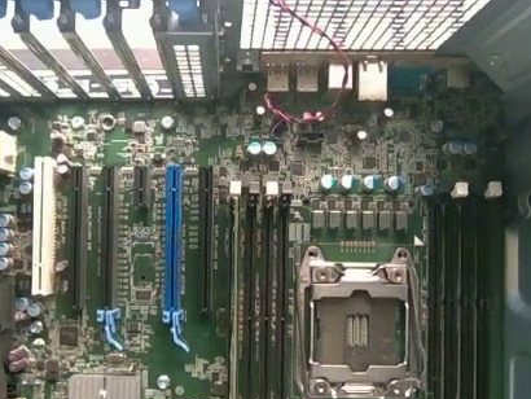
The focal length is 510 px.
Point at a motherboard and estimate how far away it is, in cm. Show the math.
Pixel: (225, 259)
Edge pixels: (18, 295), (502, 291)
Apparent size = sqrt((502 - 18)^2 + (295 - 291)^2) = 484 px
True size: about 30.9 cm
Distance from the camera = focal length * true size / apparent size = 510 * 30.9 / 484 = 32.6 cm
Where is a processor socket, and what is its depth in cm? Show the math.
Pixel: (355, 353)
Edge pixels: (297, 328), (417, 330)
Apparent size = sqrt((417 - 297)^2 + (330 - 328)^2) = 120 px
True size: about 7.6 cm
Distance from the camera = focal length * true size / apparent size = 510 * 7.6 / 120 = 32.3 cm
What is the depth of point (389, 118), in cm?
32.6
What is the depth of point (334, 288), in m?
0.317
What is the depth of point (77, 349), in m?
0.330
